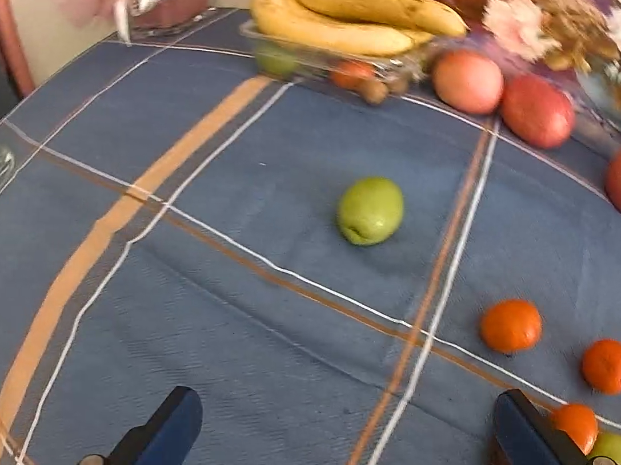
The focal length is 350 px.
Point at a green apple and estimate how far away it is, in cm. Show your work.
Position in the image: (370, 210)
Edge pixels: (344, 237), (397, 184)
Span in pixels = √((397 - 344)² + (237 - 184)²) = 75 px
Actual span ≈ 4.8 cm
Depth = focal length × actual span / span in pixels = 350 × 4.8 / 75 = 22.4 cm
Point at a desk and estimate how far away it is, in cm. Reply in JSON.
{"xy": [236, 296], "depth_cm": 20.1}
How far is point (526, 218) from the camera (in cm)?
24.9
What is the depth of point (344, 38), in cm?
25.3
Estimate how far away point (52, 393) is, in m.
0.158
